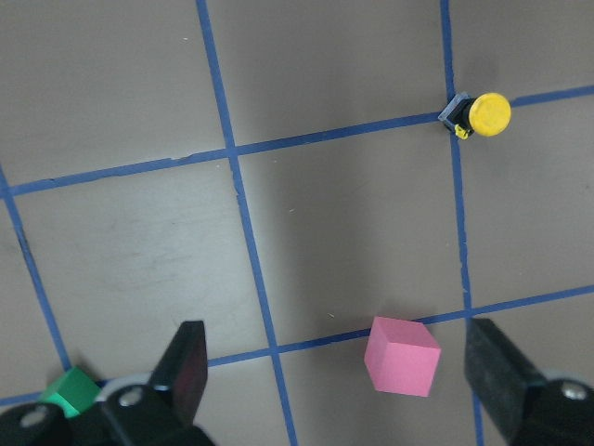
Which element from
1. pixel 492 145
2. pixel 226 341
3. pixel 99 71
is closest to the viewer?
pixel 99 71

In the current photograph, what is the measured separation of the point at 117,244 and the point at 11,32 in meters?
0.229

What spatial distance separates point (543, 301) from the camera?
530 mm

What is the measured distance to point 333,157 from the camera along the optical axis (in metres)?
0.467

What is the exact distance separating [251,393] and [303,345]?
89 millimetres

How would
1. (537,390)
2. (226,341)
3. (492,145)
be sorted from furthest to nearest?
(226,341) → (492,145) → (537,390)

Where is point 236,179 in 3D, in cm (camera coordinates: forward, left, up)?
(46.5, 7.3, 4.5)

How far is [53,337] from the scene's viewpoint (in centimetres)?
49.4

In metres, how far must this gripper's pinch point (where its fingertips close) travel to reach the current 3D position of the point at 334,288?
0.349

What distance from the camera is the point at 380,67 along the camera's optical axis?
0.447 m

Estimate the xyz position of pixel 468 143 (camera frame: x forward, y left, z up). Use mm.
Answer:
(474, -179, 85)

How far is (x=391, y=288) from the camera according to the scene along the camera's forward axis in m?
0.510

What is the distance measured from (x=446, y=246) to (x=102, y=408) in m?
0.457

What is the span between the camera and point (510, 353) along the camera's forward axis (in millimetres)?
117

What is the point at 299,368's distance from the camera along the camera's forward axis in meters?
0.527

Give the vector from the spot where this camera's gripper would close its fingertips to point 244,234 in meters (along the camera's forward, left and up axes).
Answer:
(0.322, 0.078, 0.024)

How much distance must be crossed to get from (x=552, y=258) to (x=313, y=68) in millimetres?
358

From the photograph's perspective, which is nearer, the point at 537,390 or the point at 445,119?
the point at 537,390

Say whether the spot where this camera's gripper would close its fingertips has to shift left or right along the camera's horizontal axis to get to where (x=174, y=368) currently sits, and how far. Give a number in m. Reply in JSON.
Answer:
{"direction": "left", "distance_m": 0.045}

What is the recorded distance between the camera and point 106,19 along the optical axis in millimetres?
417

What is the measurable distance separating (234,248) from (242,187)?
0.070m

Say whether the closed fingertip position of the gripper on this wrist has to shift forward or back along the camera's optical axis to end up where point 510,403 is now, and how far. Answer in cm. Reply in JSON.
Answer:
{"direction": "back", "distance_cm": 4.8}

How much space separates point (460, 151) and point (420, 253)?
122 mm

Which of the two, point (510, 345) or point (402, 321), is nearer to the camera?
point (510, 345)

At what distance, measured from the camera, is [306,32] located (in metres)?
0.433

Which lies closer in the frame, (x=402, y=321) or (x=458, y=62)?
(x=458, y=62)

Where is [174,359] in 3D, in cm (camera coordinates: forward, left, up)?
(11.7, 3.5, -3.7)
